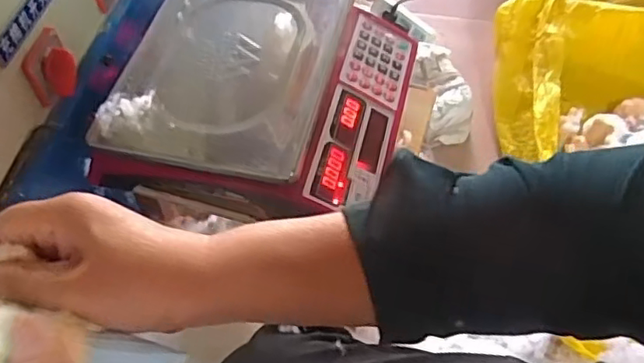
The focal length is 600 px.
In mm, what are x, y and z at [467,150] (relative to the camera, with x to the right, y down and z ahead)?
(311, -66, 1314)

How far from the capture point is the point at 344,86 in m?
0.690

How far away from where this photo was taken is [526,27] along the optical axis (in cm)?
135.9

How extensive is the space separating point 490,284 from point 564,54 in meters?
1.148

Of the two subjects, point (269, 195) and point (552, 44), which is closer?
point (269, 195)

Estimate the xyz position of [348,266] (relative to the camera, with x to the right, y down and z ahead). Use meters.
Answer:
(0.013, 0.043, 0.311)

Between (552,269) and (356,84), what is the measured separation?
1.410 feet

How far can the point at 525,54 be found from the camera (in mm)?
1339

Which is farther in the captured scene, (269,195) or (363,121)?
(363,121)

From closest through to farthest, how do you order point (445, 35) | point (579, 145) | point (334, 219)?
point (334, 219) < point (579, 145) < point (445, 35)

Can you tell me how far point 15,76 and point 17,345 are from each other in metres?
0.424

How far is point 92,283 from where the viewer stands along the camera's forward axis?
0.271 m

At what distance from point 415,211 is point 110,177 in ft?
1.421

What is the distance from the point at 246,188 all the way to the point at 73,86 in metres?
0.208

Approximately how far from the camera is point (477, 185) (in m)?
0.340

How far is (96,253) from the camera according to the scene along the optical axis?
0.275 metres

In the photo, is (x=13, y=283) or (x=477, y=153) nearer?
(x=13, y=283)

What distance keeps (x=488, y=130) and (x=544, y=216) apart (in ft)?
3.463

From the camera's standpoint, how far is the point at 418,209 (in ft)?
1.025

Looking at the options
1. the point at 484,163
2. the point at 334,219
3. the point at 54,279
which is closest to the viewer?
the point at 54,279

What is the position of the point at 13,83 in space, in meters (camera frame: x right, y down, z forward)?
(-0.308, -0.097, 0.583)

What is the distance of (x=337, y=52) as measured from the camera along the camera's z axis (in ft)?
2.314

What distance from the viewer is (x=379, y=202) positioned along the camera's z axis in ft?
1.028
